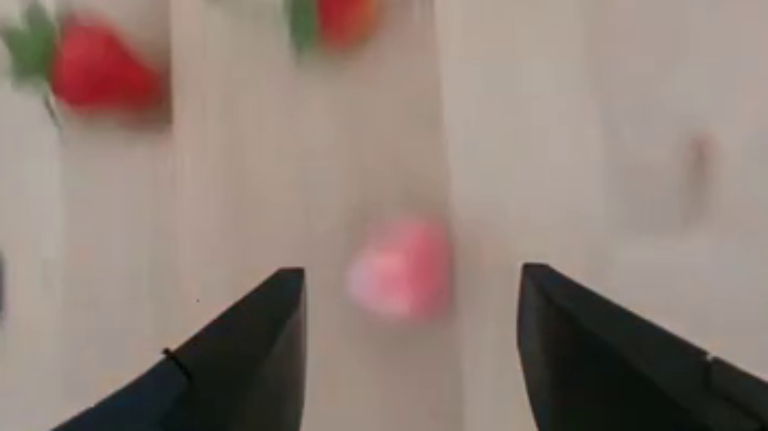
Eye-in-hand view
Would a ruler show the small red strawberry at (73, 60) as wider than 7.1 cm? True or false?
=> false
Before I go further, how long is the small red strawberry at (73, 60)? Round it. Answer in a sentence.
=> Judging from the image, the small red strawberry at (73, 60) is about 6 cm long.
